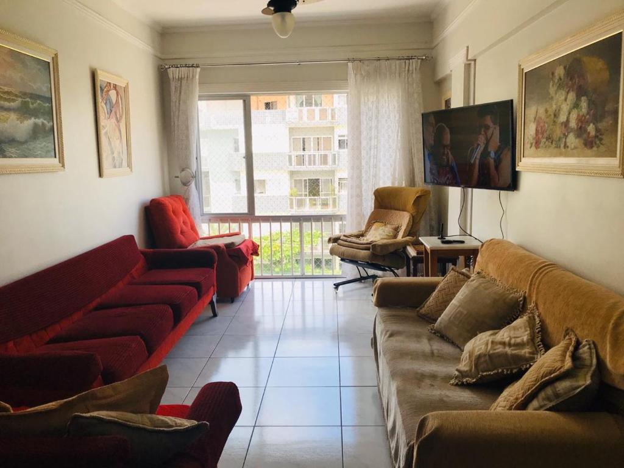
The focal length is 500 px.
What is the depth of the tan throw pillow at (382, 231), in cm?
499.2
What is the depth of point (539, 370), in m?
1.70
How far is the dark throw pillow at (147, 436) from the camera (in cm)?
129.7
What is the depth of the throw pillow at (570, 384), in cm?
158.3
